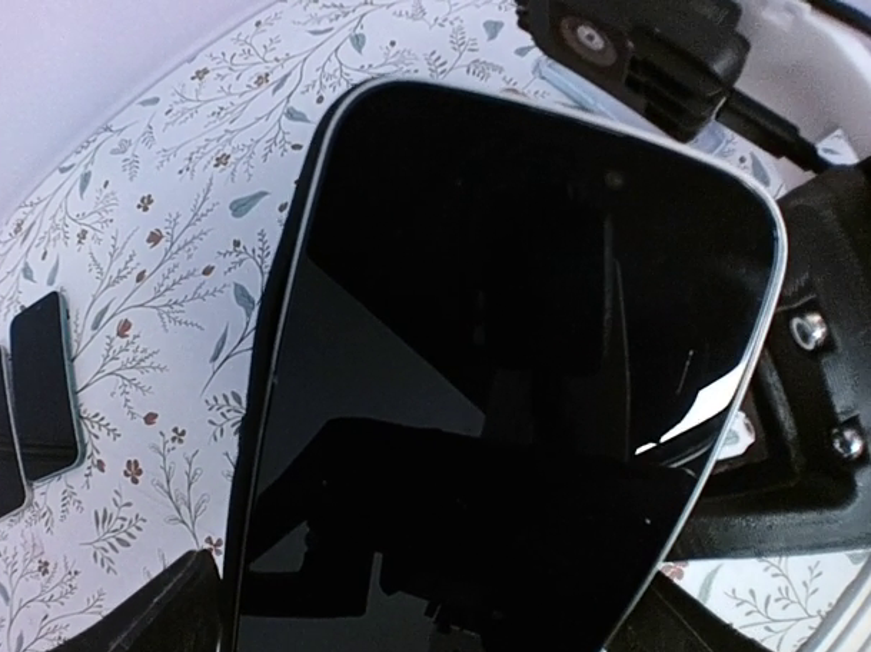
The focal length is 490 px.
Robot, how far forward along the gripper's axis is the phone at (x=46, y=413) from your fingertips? 18.1 centimeters
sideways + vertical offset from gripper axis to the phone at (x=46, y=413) 27.8 centimeters left, then 9.4 centimeters down
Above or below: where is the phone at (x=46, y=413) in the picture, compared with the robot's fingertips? above
